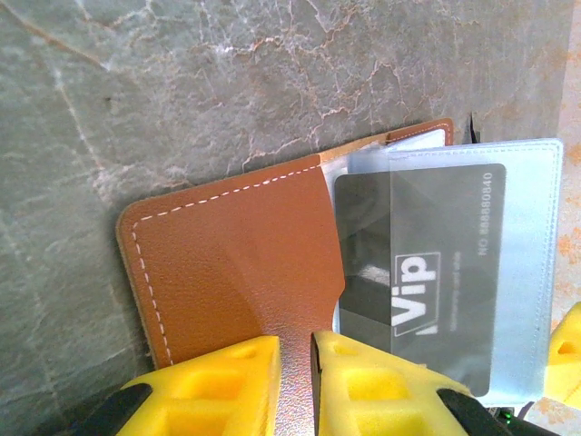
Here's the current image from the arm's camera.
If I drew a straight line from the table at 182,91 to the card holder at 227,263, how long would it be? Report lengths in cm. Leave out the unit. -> 3.9
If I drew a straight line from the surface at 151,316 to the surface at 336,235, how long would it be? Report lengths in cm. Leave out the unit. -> 5.7
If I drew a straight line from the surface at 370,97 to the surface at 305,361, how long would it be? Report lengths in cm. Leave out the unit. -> 9.3
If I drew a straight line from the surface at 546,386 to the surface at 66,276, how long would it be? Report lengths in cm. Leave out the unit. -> 16.4
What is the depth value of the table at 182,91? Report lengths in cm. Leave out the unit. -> 7.5
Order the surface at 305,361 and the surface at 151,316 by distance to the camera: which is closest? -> surface at 151,316
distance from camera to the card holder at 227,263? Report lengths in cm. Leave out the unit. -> 8.3
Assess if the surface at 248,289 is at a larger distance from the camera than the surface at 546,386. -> No
